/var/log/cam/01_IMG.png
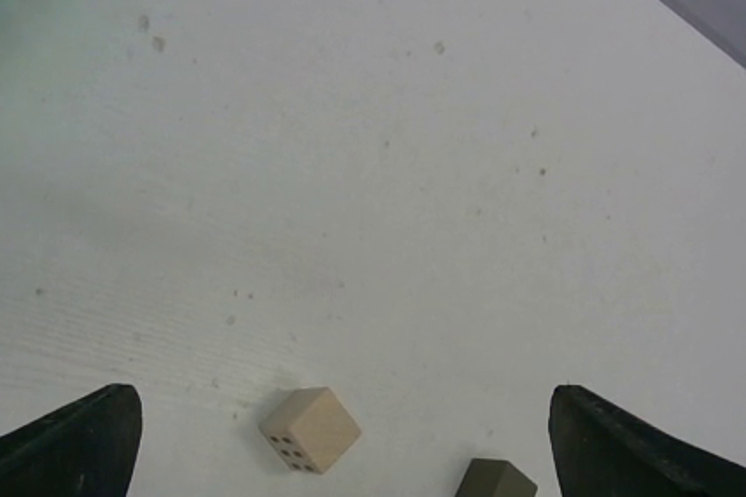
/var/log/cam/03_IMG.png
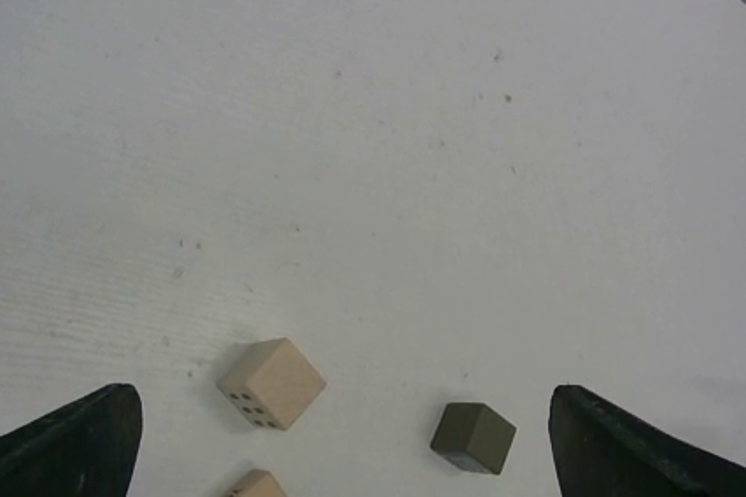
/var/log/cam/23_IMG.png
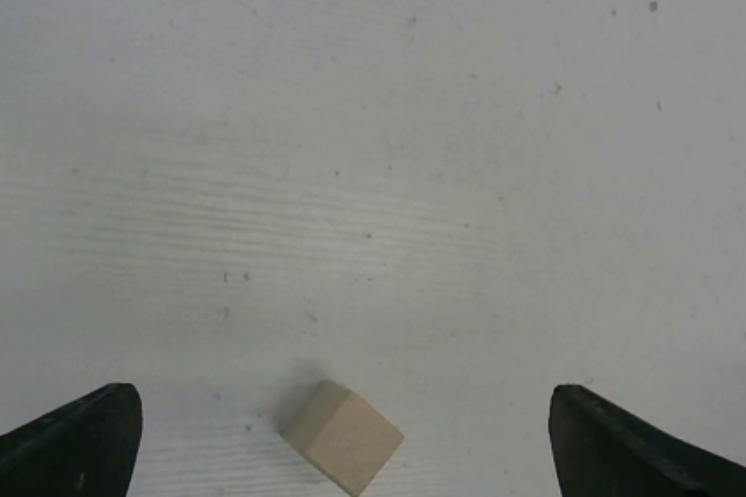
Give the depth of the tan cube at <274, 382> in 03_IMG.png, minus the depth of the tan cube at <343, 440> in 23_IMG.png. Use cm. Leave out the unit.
4.5
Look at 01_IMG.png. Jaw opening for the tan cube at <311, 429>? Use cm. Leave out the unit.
3.8
